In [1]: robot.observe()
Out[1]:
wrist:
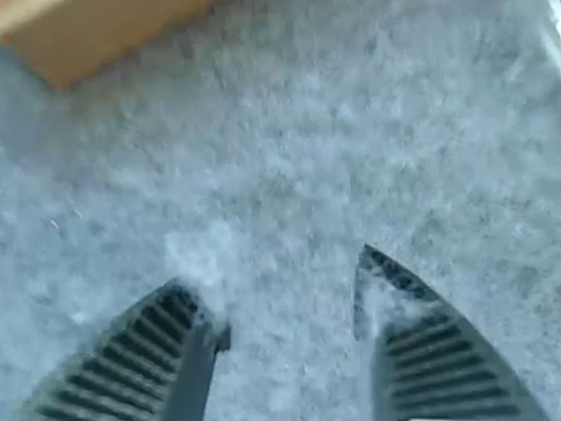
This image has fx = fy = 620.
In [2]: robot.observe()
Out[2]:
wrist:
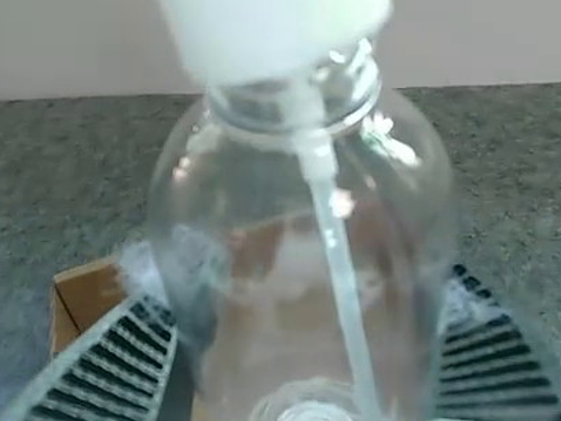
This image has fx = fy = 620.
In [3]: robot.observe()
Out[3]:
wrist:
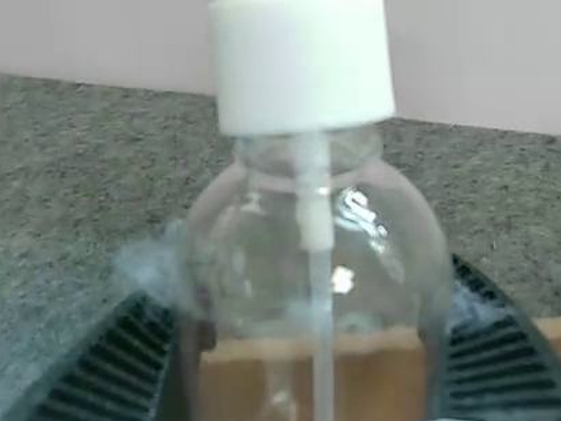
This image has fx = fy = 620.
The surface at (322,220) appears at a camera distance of 90 millimetres.
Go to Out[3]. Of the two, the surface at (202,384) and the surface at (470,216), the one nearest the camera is the surface at (202,384).
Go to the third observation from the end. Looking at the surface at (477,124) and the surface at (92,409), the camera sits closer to the surface at (92,409).
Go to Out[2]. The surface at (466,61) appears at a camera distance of 376 millimetres.
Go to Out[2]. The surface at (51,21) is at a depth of 392 millimetres.
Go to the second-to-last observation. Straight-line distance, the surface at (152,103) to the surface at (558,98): 259 millimetres.
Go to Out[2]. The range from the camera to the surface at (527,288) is 286 millimetres.
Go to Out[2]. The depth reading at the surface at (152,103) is 424 millimetres.
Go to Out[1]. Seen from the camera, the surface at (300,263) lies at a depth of 186 millimetres.
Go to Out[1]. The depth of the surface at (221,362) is 184 millimetres.
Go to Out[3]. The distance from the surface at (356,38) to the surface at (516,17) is 188 millimetres.
